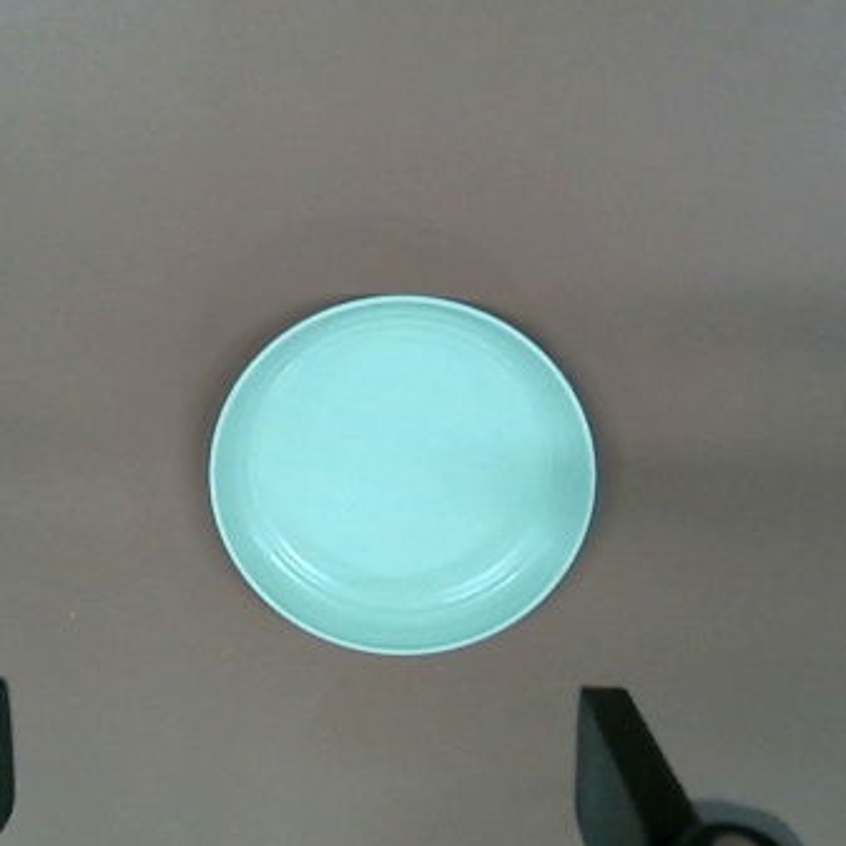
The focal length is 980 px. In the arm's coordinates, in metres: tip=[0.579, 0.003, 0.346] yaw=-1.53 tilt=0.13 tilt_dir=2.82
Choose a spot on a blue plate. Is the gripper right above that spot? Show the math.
Blue plate: at (402, 458)
Spot straight below the gripper: (369, 317)
Error right in the image ≈ 0.017 m
Error up in the image ≈ -0.078 m
Image right, in the arm's axes = (cos(yaw), sin(yaw)) = (cos(-1.53), sin(-1.53)) = (0.041, -0.999)
Image up, in the arm's axes = (-sin(yaw), cos(yaw)) = (0.999, 0.041)
Move = error right × image right + error up × image up = 0.017 × (0.041, -0.999) + (-0.078) × (0.999, 0.041) = (-0.077, -0.020) m
Target = tip + move = (0.579, 0.003) + (-0.077, -0.020) = (0.502, -0.017) m
Distance to move = √((-0.077)² + (-0.020)²) = 0.080 m
Lined up (within 0.02 m)? 0.080 ≥ 0.02, so no
